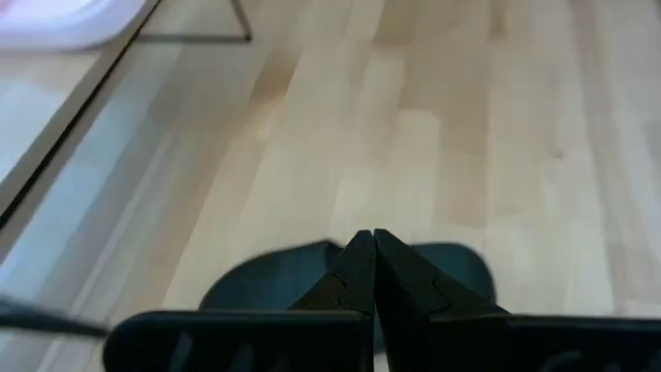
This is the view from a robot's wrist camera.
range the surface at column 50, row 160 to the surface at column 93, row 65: 6.5 inches.
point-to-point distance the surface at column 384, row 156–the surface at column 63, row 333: 13.9 inches.
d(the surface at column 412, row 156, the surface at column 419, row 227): 3.1 inches.
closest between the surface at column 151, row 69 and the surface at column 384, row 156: The surface at column 384, row 156.
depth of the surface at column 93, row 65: 19.5 inches.
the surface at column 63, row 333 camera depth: 12.2 inches.
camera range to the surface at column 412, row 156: 13.7 inches.
